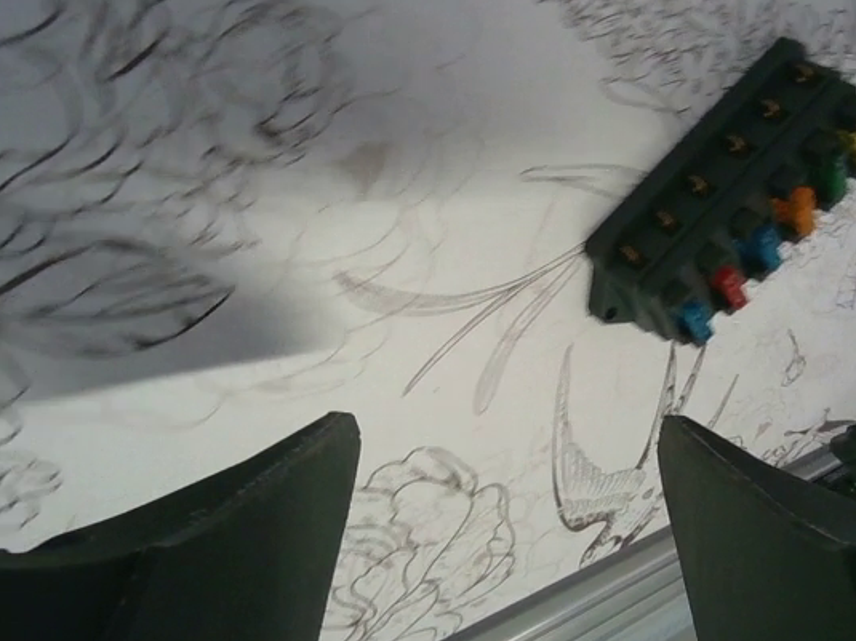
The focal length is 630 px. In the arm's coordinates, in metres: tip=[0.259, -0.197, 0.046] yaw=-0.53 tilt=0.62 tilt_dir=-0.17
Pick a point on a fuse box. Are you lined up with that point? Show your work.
Fuse box: pixel (772, 157)
Spot straight below the gripper: (405, 337)
Offset right in the picture: about 0.113 m
Offset up in the picture: about 0.036 m
Picture right, in the arm's axes = (cos(yaw), sin(yaw)) = (cos(-0.53), sin(-0.53)) = (0.863, -0.506)
Picture up, in the arm's axes = (-sin(yaw), cos(yaw)) = (0.506, 0.863)
Move = offset right * picture right + offset up * picture up = 0.113 * (0.863, -0.506) + 0.036 * (0.506, 0.863) = (0.116, -0.026) m
Target = tip + move = (0.259, -0.197) + (0.116, -0.026) = (0.375, -0.223) m
Distance to move = sqrt(0.116^2 + (-0.026)^2) = 0.119 m
Lined up (within 0.02 m)? 0.119 >= 0.02, so no
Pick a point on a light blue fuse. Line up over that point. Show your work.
Light blue fuse: pixel (693, 315)
Spot straight below the gripper: (405, 337)
Offset right in the picture: about 0.080 m
Offset up in the picture: about -0.004 m
Picture right, in the arm's axes = (cos(yaw), sin(yaw)) = (cos(-0.53), sin(-0.53)) = (0.863, -0.506)
Picture up, in the arm's axes = (-sin(yaw), cos(yaw)) = (0.506, 0.863)
Move = offset right * picture right + offset up * picture up = 0.080 * (0.863, -0.506) + (-0.004) * (0.506, 0.863) = (0.067, -0.044) m
Target = tip + move = (0.259, -0.197) + (0.067, -0.044) = (0.326, -0.241) m
Distance to move = sqrt(0.067^2 + (-0.044)^2) = 0.080 m
Already lined up (within 0.02 m)? 0.080 >= 0.02, so no
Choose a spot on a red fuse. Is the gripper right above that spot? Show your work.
Red fuse: pixel (728, 283)
Spot straight below the gripper: (405, 337)
Offset right in the picture: about 0.092 m
Offset up in the picture: about 0.004 m
Picture right, in the arm's axes = (cos(yaw), sin(yaw)) = (cos(-0.53), sin(-0.53)) = (0.863, -0.506)
Picture up, in the arm's axes = (-sin(yaw), cos(yaw)) = (0.506, 0.863)
Move = offset right * picture right + offset up * picture up = 0.092 * (0.863, -0.506) + 0.004 * (0.506, 0.863) = (0.081, -0.043) m
Target = tip + move = (0.259, -0.197) + (0.081, -0.043) = (0.340, -0.240) m
Distance to move = sqrt(0.081^2 + (-0.043)^2) = 0.092 m
Lined up (within 0.02 m)? 0.092 >= 0.02, so no
